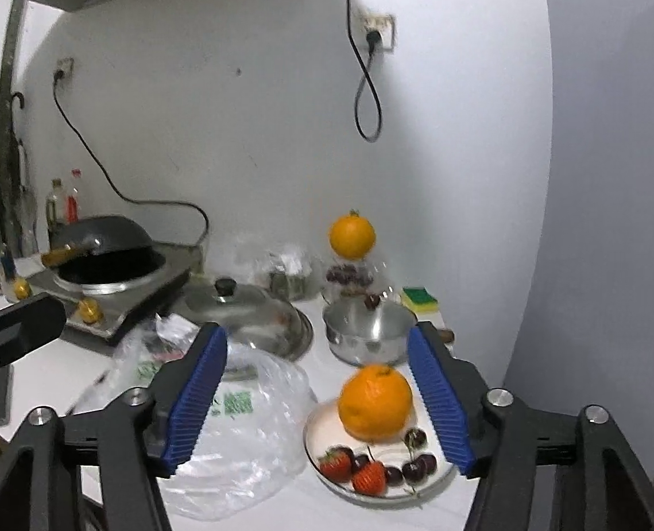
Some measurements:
Operator: How far off is point x=405, y=448 from whoever took this picture? Roughly is fine.
Robot: I'd estimate 15 inches.
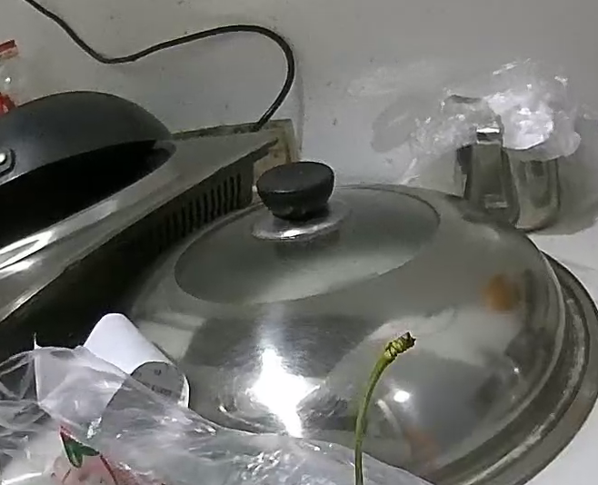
Operator: How far off is point x=243, y=45 from whoever took this picture? Roughly is fine.
Robot: I'd estimate 24 inches.
